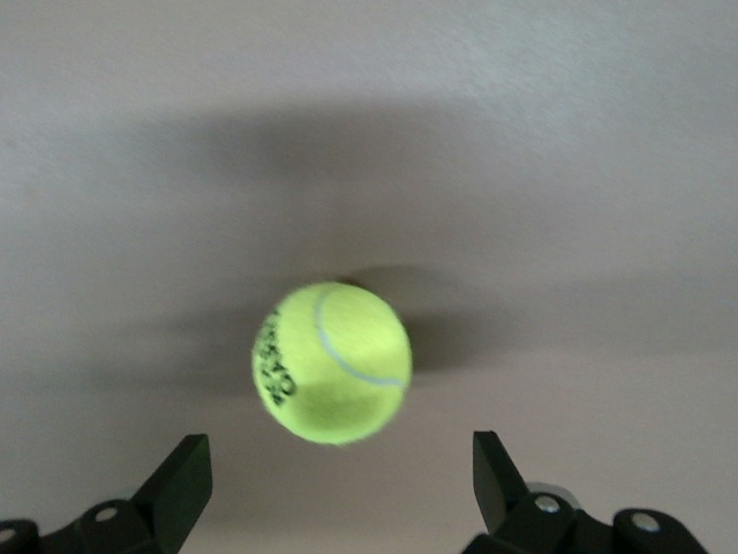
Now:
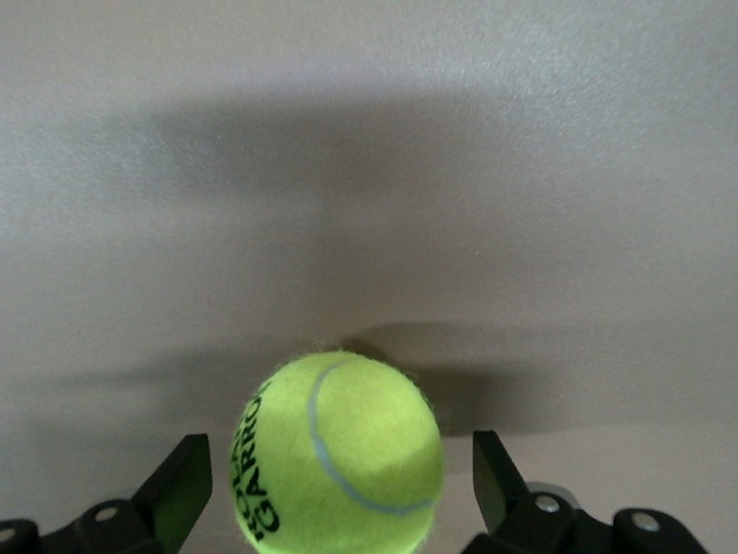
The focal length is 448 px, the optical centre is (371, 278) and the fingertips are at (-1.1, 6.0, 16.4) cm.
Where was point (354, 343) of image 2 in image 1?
[348, 281]
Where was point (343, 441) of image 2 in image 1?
[339, 333]
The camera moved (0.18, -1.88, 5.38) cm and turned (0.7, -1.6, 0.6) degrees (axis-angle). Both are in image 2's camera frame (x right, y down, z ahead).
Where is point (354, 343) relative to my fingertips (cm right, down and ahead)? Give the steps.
In image 1: (348, 281)
Lens distortion: small
Corrected for the turn = (348, 281) rotated by (-0.7, 1.6, -0.6) degrees = (361, 287)
Parallax in y = 287 − 343 = -56 px
Pixels from centre = 287 − 278 = 9 px
Depth = (focal length × move down − pixels from centre × move ahead) ÷ parallax = (448 × (-1.88) − 9 × 5.38) ÷ (-56) = (-842.24 − 48.42) ÷ (-56) = -890.66 ÷ (-56) = 15.9 cm
Right of the camera = (x − centre x) × depth ÷ focal length = (354 − 371) × 15.9 ÷ 448 = -0.6 cm
Down from the camera = (y − centre y) × depth ÷ focal length = (343 − 278) × 15.9 ÷ 448 = 2.3 cm
Offset = (right, down, depth) − fingertips = (-0.6, 2.3, 15.9) − (-1.1, 6.0, 16.4) = (0.5, -3.7, -0.5) cm
Between the fingers? no
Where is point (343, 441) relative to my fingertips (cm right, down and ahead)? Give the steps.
In image 1: (339, 333)
Lens distortion: small
Corrected for the turn = (339, 333) rotated by (-0.7, 1.6, -0.6) degrees = (352, 339)
Parallax in y = 339 − 441 = -102 px
Pixels from centre = 339 − 278 = 61 px
Depth = (focal length × move down − pixels from centre × move ahead) ÷ parallax = (448 × (-1.88) − 61 × 5.38) ÷ (-102) = (-842.24 − 328.18) ÷ (-102) = -1170.42 ÷ (-102) = 11.5 cm
Right of the camera = (x − centre x) × depth ÷ focal length = (343 − 371) × 11.5 ÷ 448 = -0.7 cm
Down from the camera = (y − centre y) × depth ÷ focal length = (441 − 278) × 11.5 ÷ 448 = 4.2 cm
Offset = (right, down, depth) − fingertips = (-0.7, 4.2, 11.5) − (-1.1, 6.0, 16.4) = (0.4, -1.8, -4.9) cm
Between the fingers? no
